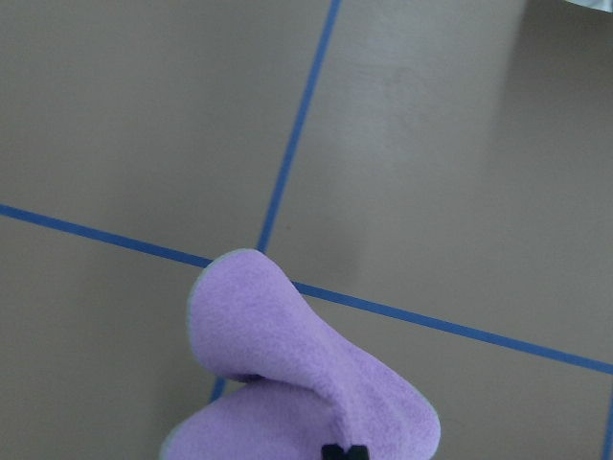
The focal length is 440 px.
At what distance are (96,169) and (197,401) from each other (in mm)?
252

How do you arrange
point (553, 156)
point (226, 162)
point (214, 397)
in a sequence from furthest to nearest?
point (553, 156)
point (226, 162)
point (214, 397)

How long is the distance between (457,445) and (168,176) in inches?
15.74

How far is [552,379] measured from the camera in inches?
18.16

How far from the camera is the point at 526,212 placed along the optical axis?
1.575 ft

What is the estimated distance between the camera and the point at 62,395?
16.59 inches

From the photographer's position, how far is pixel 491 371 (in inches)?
18.00

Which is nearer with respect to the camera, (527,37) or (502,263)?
(502,263)

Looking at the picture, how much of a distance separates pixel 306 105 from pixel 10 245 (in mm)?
328

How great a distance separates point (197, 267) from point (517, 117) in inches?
15.10

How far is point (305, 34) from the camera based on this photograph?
483 millimetres

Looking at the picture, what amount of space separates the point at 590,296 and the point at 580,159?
5.95 inches

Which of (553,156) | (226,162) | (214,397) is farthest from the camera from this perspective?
(553,156)

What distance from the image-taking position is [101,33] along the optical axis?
0.465 m

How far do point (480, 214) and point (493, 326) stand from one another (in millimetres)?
119

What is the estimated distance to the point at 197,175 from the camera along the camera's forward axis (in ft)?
1.495

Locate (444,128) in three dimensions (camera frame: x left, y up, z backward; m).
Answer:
(-0.150, 0.109, -0.483)

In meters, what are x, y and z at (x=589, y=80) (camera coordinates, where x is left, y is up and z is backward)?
(-0.323, 0.169, -0.505)

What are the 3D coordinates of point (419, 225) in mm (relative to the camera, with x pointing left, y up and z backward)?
(-118, 3, -469)

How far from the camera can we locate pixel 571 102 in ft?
1.640

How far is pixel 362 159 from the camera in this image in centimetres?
47.2

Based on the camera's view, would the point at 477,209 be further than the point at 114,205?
Yes

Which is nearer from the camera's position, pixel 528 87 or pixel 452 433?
pixel 452 433
